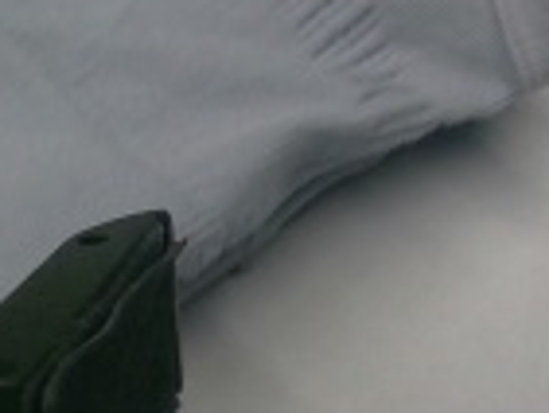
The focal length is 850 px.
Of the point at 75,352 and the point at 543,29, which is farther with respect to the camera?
the point at 543,29

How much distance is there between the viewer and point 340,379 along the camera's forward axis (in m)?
0.142

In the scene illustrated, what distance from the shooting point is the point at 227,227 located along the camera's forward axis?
137 mm

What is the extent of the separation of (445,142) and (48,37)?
0.081 m

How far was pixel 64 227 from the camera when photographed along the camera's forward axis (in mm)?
117

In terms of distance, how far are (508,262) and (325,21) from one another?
5.7 centimetres

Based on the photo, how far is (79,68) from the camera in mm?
156

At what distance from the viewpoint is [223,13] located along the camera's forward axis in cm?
16.2

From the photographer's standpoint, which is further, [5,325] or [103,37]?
[103,37]

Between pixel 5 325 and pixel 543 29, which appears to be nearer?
pixel 5 325

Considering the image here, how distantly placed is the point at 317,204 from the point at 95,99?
0.046m

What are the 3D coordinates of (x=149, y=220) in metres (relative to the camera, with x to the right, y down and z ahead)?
(-0.013, 0.001, 0.095)

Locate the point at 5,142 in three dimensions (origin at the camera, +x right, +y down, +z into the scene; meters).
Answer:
(-0.043, -0.011, 0.148)

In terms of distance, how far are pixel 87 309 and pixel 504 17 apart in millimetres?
109

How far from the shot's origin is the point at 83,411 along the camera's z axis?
0.073m

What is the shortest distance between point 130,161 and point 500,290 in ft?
0.229

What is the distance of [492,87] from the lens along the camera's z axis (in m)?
0.159

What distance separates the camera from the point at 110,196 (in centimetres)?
12.7

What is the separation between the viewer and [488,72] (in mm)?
159

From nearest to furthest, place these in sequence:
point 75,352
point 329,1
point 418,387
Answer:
point 75,352
point 418,387
point 329,1

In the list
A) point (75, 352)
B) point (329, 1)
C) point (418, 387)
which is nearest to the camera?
point (75, 352)

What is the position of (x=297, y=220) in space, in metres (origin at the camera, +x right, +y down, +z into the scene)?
(0.005, 0.003, 0.165)

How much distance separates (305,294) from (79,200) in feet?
0.156
